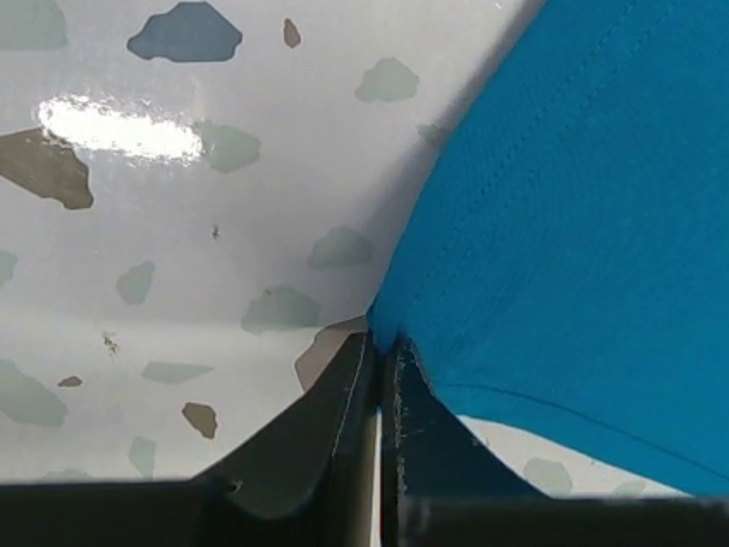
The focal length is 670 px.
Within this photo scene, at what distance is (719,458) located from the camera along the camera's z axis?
0.196m

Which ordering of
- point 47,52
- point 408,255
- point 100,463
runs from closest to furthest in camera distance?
point 47,52
point 408,255
point 100,463

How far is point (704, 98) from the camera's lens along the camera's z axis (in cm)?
13.4

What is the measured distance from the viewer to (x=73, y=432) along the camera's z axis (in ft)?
0.554

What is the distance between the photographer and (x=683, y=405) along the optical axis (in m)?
0.182

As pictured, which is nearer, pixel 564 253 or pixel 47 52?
pixel 47 52

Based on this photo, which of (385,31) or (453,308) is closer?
(385,31)

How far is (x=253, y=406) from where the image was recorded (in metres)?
0.170

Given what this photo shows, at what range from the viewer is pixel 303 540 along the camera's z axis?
0.047 metres

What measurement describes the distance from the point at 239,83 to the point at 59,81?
0.106 feet

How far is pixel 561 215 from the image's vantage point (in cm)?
14.7

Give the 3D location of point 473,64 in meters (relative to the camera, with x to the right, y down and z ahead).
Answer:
(0.022, -0.041, 0.130)

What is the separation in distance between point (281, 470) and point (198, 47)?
0.266 ft

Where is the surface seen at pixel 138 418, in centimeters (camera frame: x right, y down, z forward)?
(-5.4, 3.5, 16.9)

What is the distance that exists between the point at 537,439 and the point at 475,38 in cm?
11.1

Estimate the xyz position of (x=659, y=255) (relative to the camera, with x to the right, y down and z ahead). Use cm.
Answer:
(7.0, -0.4, 15.4)

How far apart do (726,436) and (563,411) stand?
0.055 metres

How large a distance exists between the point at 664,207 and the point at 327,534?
4.74 inches

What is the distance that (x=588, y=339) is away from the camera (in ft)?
0.545

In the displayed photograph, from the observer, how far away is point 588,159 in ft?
0.460

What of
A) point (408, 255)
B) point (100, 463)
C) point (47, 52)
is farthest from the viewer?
point (100, 463)

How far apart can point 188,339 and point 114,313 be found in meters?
0.017
